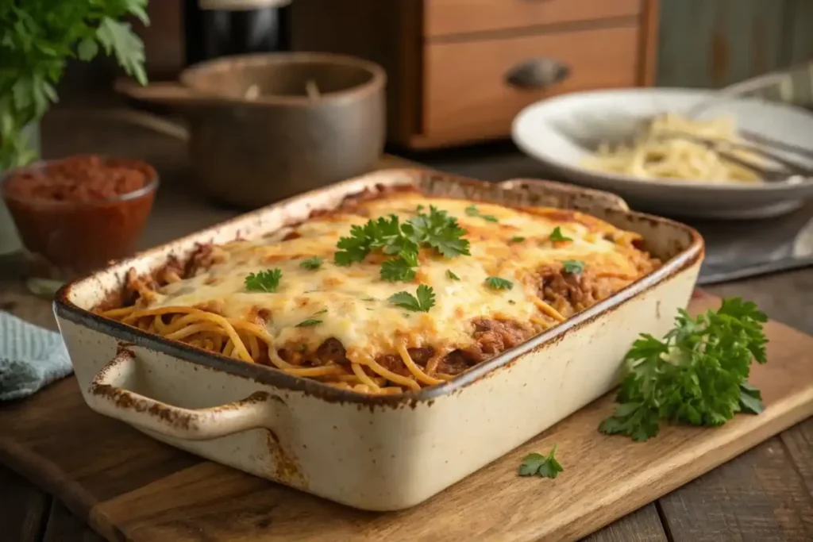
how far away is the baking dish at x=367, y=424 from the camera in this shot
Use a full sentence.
The distance from the camera to the baking dish at x=367, y=424 comes out to 30.0 inches.

